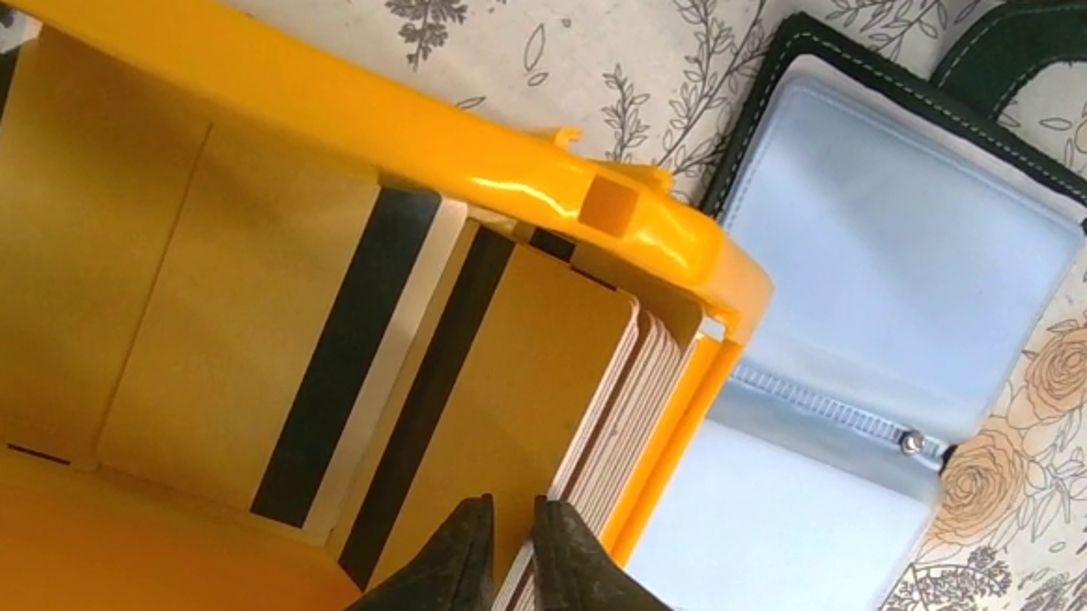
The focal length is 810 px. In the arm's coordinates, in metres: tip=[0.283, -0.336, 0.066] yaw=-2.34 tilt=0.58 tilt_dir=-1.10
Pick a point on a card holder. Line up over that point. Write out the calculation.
Card holder: pixel (912, 223)
Going straight down, the gripper lands at: (512, 509)
Error right in the image ≈ 0.105 m
Error up in the image ≈ 0.049 m
Image right, in the arm's axes = (cos(yaw), sin(yaw)) = (cos(-2.34), sin(-2.34)) = (-0.696, -0.718)
Image up, in the arm's axes = (-sin(yaw), cos(yaw)) = (0.718, -0.696)
Move = error right × image right + error up × image up = 0.105 × (-0.696, -0.718) + 0.049 × (0.718, -0.696) = (-0.038, -0.109) m
Target = tip + move = (0.283, -0.336) + (-0.038, -0.109) = (0.245, -0.445) m
Length of the move = √((-0.038)² + (-0.109)²) = 0.115 m
Lined up before moving (within 0.02 m)? 0.115 ≥ 0.02, so no
